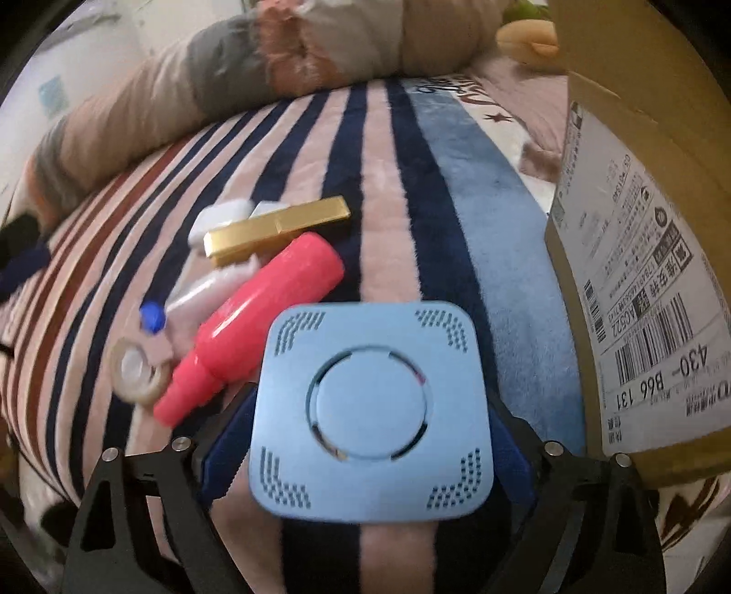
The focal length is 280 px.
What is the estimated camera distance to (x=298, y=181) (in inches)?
8.50

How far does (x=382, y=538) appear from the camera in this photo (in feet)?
0.27

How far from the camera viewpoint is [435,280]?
0.471ft

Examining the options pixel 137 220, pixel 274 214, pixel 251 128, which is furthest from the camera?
pixel 251 128

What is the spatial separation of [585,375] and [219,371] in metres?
0.17

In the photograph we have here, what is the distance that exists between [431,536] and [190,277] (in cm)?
21.0

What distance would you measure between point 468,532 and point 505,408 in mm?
53

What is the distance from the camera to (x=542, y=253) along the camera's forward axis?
144 millimetres

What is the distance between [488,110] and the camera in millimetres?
268

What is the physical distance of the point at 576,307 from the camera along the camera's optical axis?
109 millimetres

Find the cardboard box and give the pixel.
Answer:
(640, 251)

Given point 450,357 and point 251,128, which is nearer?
point 450,357

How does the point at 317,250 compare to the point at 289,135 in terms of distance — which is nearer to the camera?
the point at 317,250

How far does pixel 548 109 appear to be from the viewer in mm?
181

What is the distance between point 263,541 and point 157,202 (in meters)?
0.37

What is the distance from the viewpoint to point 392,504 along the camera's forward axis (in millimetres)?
68

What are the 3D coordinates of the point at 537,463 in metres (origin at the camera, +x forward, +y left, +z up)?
(0.060, -0.049, -0.043)

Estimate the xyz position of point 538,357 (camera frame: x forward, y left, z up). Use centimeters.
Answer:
(11.3, -8.2, -2.2)
